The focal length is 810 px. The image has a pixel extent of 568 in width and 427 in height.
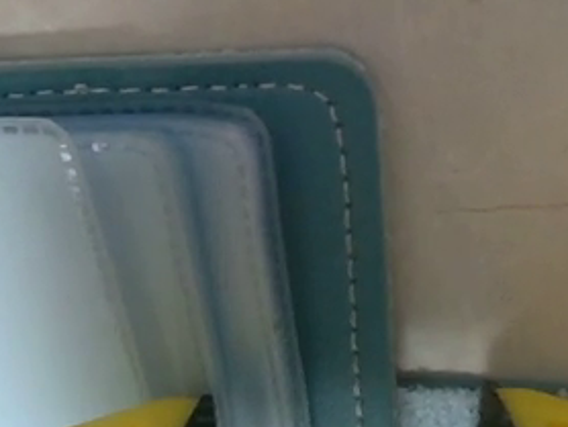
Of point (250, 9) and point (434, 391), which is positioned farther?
point (434, 391)

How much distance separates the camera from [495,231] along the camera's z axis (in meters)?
0.082

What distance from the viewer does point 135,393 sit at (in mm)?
99

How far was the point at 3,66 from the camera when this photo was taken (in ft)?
0.269

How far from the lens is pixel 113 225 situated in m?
0.087

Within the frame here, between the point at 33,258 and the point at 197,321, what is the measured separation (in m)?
0.019

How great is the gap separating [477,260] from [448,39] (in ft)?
0.081

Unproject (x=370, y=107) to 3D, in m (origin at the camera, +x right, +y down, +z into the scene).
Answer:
(0.008, -0.010, 0.076)

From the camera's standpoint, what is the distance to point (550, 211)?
0.080 m

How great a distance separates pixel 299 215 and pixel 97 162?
2.2 cm

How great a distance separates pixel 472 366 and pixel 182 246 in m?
0.036

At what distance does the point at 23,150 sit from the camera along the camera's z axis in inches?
3.34

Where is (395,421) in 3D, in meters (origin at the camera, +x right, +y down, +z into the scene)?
(0.013, 0.025, 0.098)

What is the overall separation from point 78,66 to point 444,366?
5.2 centimetres

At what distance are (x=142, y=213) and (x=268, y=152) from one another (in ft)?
0.051

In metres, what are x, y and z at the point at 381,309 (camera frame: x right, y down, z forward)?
(0.011, 0.010, 0.089)

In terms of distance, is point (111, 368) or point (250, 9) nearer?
point (250, 9)

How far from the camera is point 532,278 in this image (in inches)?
3.33

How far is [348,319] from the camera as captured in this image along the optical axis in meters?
0.090

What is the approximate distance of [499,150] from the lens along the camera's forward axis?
7.7 cm
